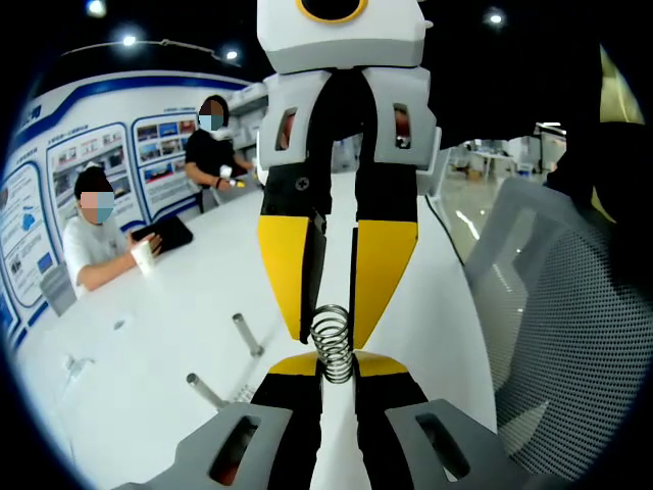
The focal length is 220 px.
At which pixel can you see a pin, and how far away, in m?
(245,336), 0.197 m

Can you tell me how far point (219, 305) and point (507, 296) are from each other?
41.4 cm

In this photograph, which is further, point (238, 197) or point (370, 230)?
point (238, 197)

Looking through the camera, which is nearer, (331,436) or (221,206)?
(331,436)

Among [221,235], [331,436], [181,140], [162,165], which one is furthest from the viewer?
[181,140]

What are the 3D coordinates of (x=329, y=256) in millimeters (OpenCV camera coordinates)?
(-6, 11, 402)

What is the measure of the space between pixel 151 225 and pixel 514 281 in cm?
91.4

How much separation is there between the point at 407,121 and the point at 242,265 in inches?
16.41

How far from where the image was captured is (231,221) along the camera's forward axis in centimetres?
79.5

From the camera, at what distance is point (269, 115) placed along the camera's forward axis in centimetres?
8.6

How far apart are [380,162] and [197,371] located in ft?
0.908

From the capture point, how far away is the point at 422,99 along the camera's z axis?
0.236 ft

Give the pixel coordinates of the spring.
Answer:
(332, 346)

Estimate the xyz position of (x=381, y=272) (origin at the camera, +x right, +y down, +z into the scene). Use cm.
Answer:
(1.6, 0.7, 6.9)

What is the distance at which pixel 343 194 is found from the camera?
0.862m

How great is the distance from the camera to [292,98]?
0.084m

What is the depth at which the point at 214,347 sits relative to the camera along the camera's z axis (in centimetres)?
22.8

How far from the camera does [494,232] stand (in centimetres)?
24.6

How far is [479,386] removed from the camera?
13.5 centimetres
